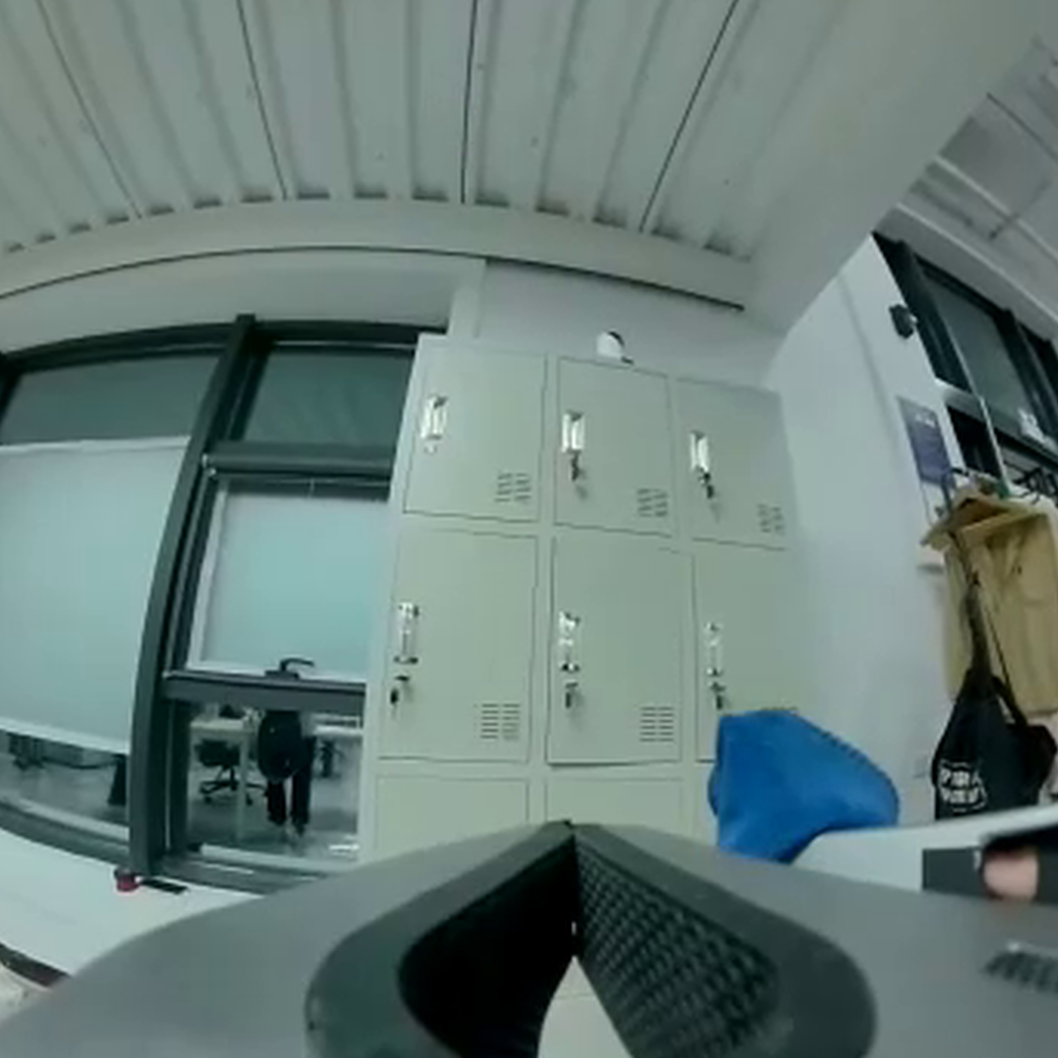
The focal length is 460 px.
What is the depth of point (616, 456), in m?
0.972
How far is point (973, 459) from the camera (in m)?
2.606
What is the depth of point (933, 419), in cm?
192.6
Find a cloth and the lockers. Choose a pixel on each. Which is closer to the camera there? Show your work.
Cloth: at (795, 785), depth: about 13.5 cm
Lockers: at (573, 601), depth: about 87.9 cm
Compare the depths: 13.5 < 87.9
Answer: cloth
